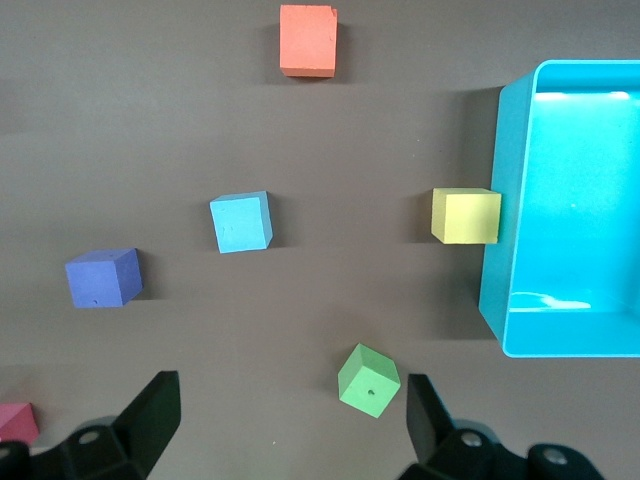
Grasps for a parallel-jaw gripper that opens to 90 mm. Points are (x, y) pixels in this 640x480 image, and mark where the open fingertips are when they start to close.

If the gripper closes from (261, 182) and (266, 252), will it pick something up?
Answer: Yes

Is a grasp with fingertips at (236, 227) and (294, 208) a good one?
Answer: No

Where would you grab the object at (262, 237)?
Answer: [[247, 185], [247, 254]]

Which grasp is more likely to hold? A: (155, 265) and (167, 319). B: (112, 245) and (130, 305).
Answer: B

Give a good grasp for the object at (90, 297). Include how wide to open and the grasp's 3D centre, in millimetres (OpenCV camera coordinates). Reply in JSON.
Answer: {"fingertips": [[94, 247], [130, 304]], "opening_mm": 87, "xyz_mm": [-275, 46, 504]}

